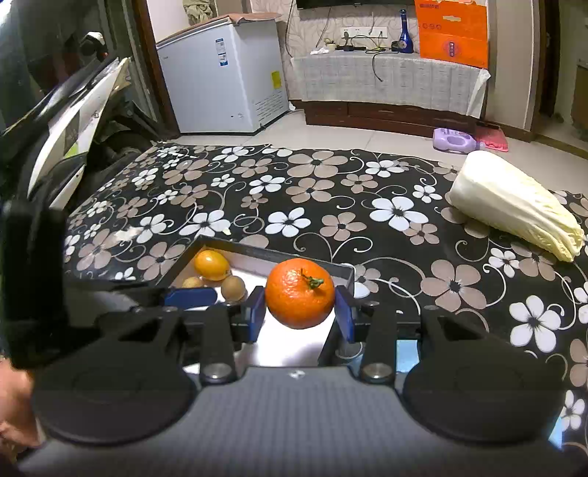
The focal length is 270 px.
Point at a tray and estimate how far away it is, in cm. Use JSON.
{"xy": [280, 345], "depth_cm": 22.3}
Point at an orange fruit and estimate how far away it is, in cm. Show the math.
Position in the image: (298, 287)
Endpoints: (284, 324), (314, 263)
Size in the image = sqrt((314 - 284)**2 + (324 - 263)**2) = 68 px
True size ~ 3.4 cm
Distance = focal length * true size / size in the image = 270 * 3.4 / 68 = 13.5 cm
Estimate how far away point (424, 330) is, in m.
0.074
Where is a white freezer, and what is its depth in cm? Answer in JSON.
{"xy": [223, 75], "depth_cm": 160.8}
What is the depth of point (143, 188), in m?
0.507
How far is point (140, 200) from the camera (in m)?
0.469
